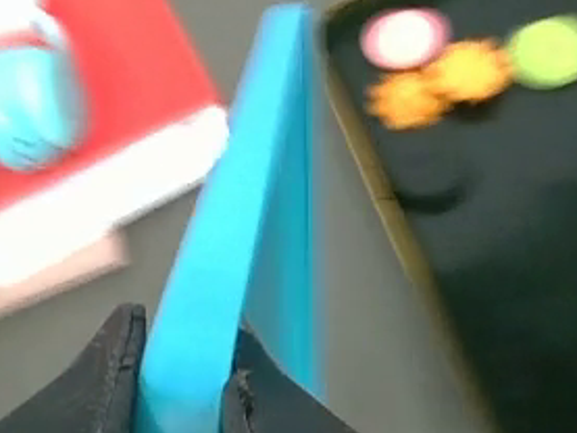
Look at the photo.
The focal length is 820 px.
Would nudging the camera leftward bring the orange cookie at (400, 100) closer to the middle of the view? Format: JSON
Answer: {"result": "no"}
The orange cookie sits toward which compass direction, east or west, if this photo was taken with the camera level and looking south? Format: JSON
Answer: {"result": "west"}
